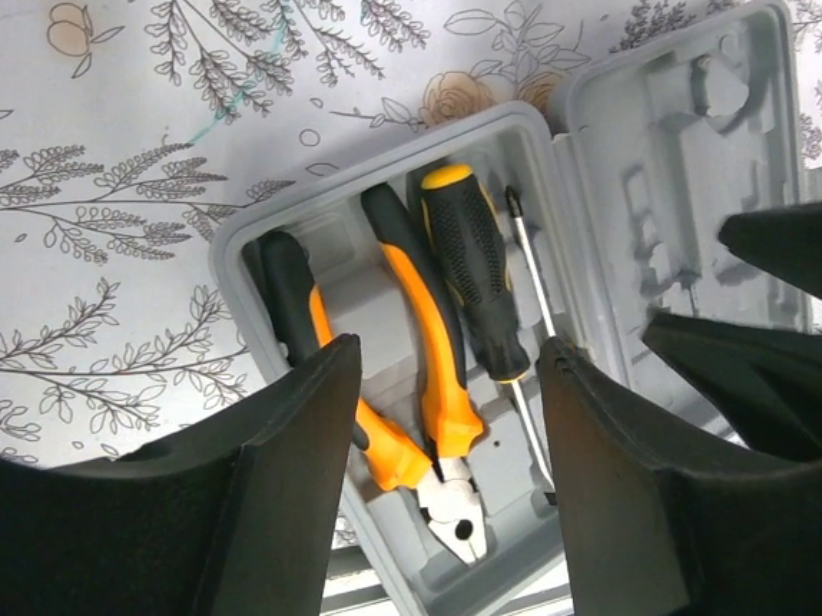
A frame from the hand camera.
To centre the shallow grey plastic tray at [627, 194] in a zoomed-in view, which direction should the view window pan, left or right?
right
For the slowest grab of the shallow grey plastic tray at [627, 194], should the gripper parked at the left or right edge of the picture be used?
left
